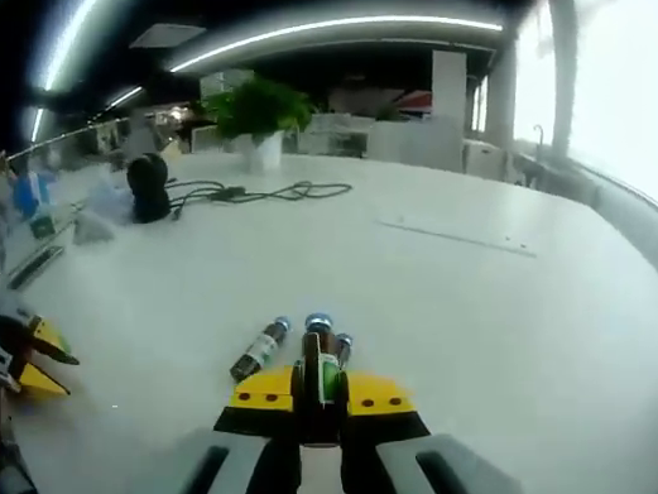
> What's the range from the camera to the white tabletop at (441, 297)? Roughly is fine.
0.3 m
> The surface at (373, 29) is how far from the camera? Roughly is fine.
3.3 m
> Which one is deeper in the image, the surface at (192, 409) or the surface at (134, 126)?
the surface at (134, 126)
